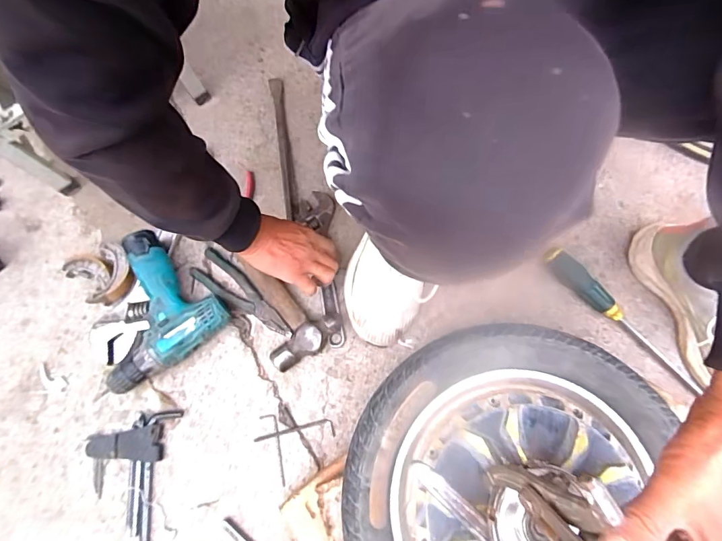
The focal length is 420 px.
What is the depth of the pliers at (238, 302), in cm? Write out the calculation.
Edge pixels: (207, 259), (291, 328)
Actual size parallel to the image plane: about 16.3 cm
Size in pixels = sqrt((291 - 207)^2 + (328 - 259)^2) = 109 px
Depth = focal length * actual size / size in pixels = 420 * 16.3 / 109 = 62.8 cm
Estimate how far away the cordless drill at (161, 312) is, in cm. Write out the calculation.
Edge pixels: (129, 233), (129, 391)
Actual size parallel to the image plane: about 22.8 cm
Size in pixels = 391 - 233 = 158 px
Depth = focal length * actual size / size in pixels = 420 * 22.8 / 158 = 60.6 cm
